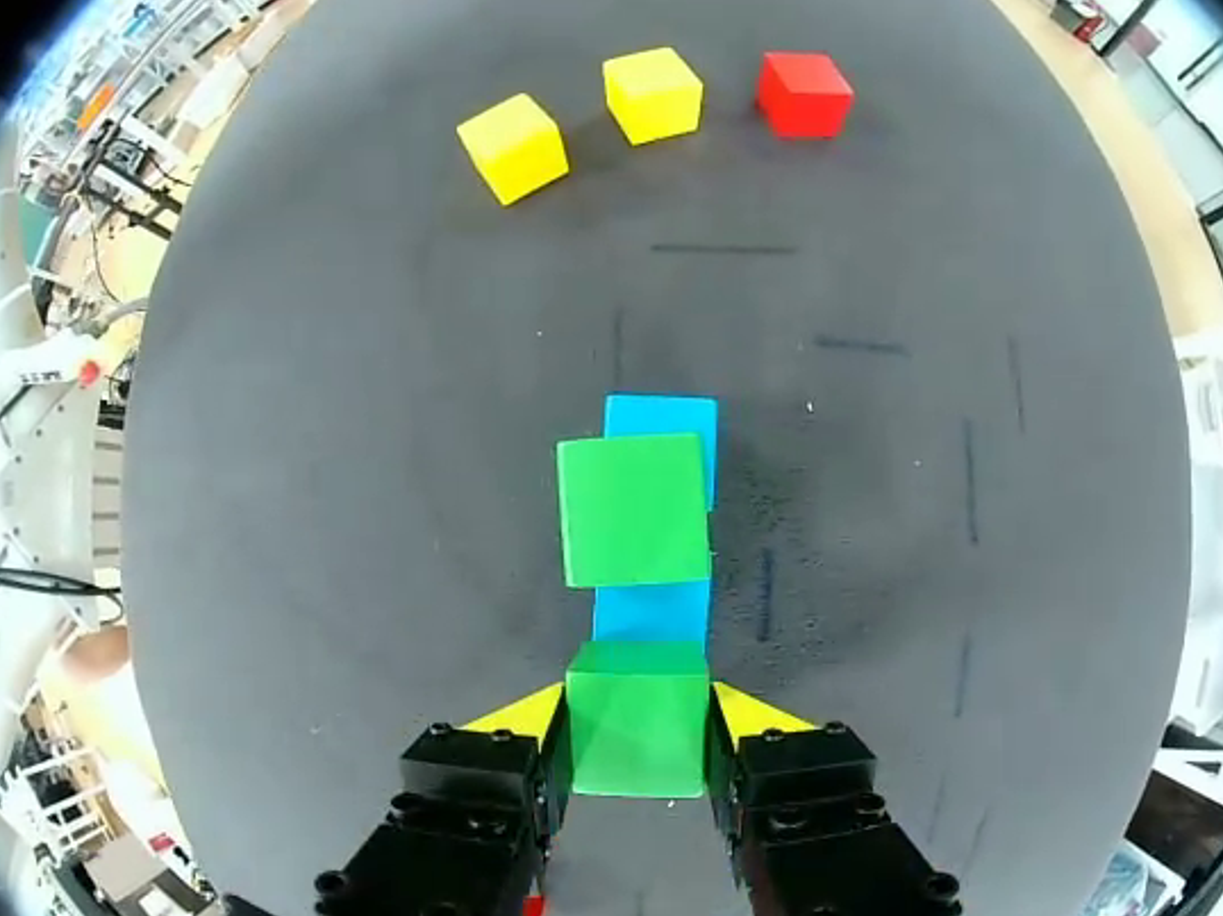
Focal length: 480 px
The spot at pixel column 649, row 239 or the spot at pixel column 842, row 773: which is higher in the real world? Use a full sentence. Of the spot at pixel column 649, row 239 and the spot at pixel column 842, row 773, the spot at pixel column 842, row 773 is higher.
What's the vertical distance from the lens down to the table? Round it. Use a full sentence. The camera is 15 cm above the table.
